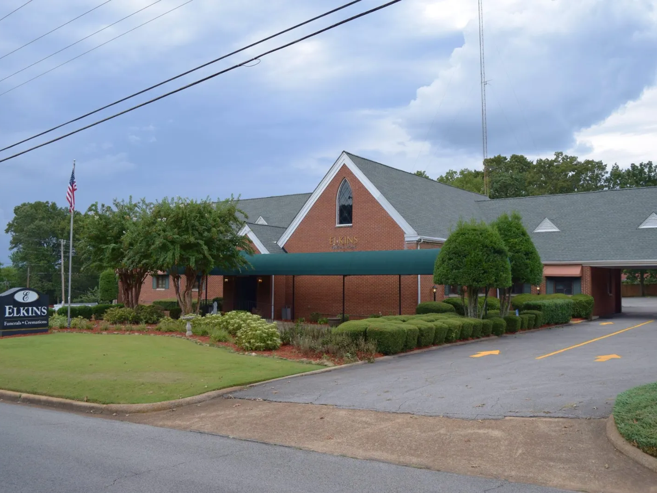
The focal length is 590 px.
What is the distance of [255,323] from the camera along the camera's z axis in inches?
695

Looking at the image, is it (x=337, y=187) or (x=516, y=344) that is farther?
(x=337, y=187)

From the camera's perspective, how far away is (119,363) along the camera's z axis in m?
15.1

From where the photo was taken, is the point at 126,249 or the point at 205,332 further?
the point at 126,249

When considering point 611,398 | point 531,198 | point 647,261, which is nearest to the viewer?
point 611,398

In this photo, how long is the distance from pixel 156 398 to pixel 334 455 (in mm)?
5124

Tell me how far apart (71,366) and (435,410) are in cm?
980

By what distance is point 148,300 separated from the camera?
43.3 meters

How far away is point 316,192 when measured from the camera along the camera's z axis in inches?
1268

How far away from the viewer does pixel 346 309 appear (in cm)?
3064

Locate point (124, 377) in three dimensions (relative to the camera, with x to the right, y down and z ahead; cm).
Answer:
(-461, 296, 1337)

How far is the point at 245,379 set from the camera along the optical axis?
1305 cm

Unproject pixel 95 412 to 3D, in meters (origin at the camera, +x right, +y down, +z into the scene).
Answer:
(-4.51, 3.20, 11.45)

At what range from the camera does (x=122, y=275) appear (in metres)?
29.5

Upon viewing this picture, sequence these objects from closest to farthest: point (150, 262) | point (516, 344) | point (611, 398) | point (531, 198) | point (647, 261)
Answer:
point (611, 398) < point (516, 344) < point (150, 262) < point (647, 261) < point (531, 198)

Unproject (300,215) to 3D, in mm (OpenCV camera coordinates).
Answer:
(-1573, -1746, 32888)

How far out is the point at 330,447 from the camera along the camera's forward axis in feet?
26.8

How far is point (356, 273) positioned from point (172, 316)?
9050mm

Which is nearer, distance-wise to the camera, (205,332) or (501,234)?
(205,332)

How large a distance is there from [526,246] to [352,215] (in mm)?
9093

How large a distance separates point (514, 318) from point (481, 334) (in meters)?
3.10

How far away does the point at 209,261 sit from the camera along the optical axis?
25403 millimetres

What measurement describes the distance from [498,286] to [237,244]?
37.4 feet
